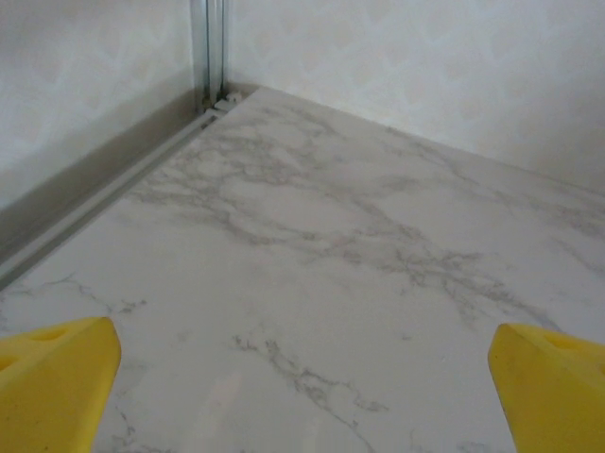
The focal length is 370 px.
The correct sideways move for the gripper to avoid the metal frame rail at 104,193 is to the right.
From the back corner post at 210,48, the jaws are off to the right as seen in the photo.
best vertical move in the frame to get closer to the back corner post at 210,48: up
